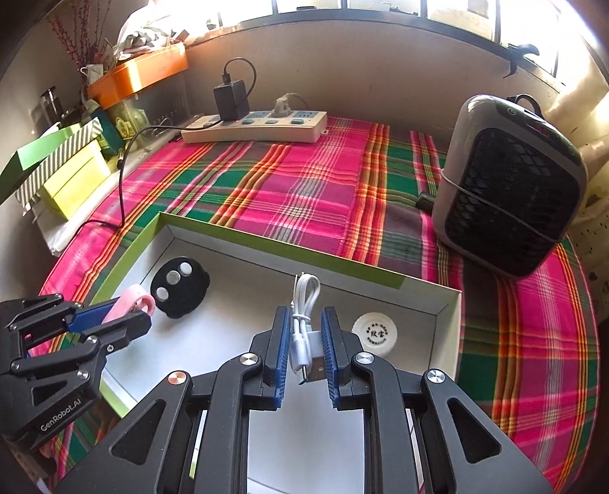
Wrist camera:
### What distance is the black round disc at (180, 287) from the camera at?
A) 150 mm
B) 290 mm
A

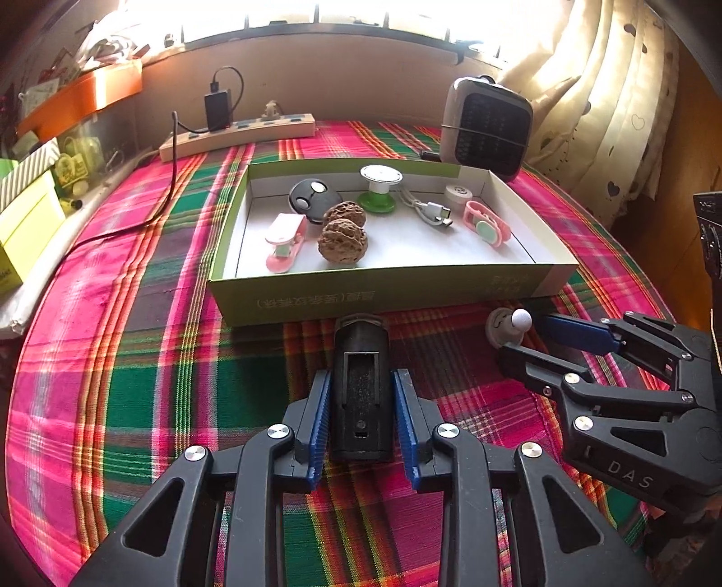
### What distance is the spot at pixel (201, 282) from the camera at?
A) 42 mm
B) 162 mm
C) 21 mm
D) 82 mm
B

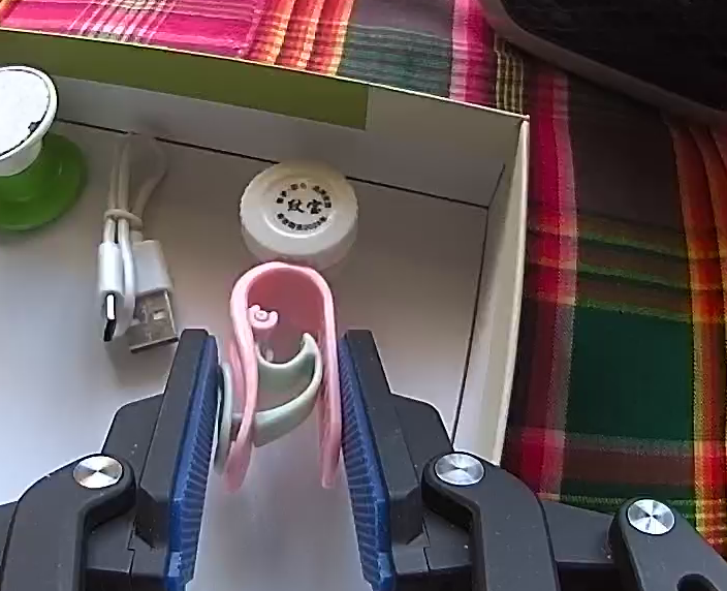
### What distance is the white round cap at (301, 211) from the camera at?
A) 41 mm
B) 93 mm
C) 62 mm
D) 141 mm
D

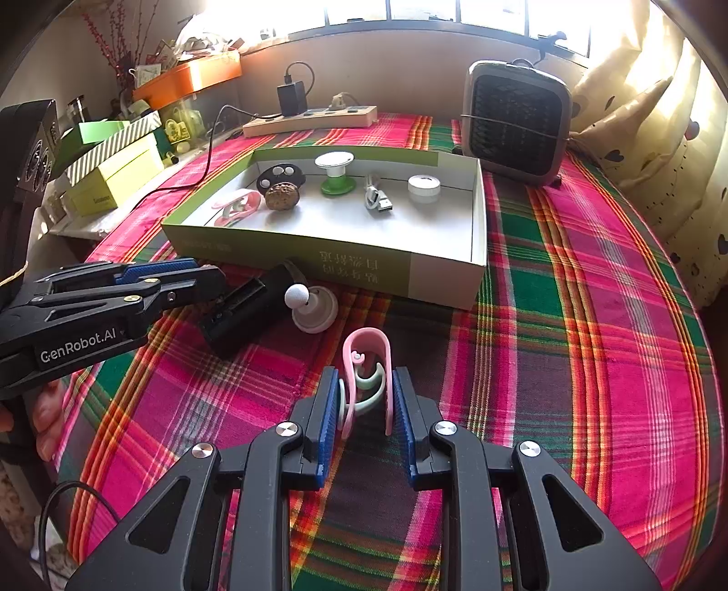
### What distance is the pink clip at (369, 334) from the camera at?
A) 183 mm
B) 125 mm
B

